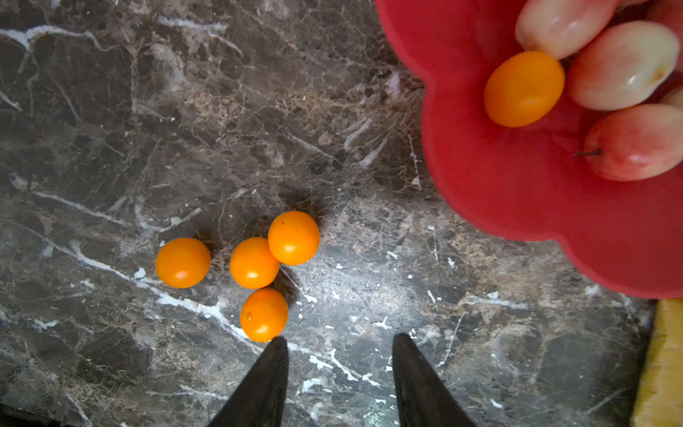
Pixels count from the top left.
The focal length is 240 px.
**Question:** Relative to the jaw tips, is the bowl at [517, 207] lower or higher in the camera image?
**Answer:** Higher

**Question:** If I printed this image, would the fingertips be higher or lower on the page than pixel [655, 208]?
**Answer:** Lower

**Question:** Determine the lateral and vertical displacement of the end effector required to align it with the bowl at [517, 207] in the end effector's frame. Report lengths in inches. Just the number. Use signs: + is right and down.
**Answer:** [3.4, -1.5]

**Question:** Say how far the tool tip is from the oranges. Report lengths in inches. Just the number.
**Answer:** 3.4

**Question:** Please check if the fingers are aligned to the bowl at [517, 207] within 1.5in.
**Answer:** No

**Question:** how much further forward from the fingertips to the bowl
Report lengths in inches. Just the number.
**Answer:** 1.7

